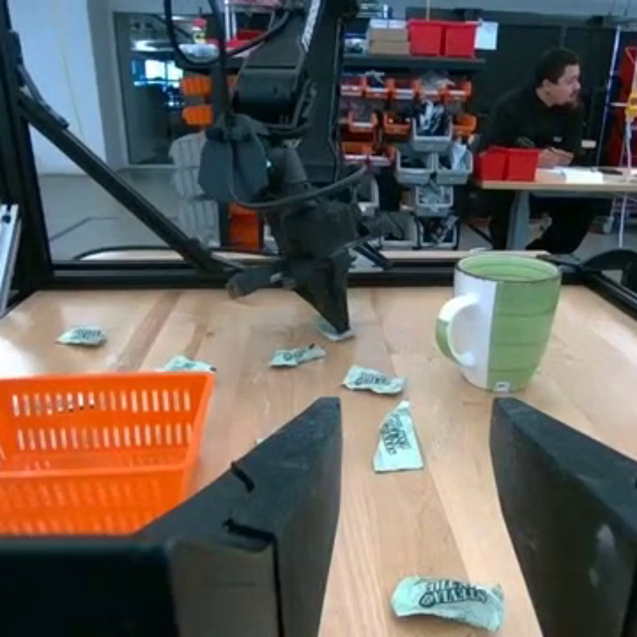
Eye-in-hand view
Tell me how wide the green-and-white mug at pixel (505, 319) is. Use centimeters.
About 9.1 cm.
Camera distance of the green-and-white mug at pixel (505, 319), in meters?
About 0.456 m.
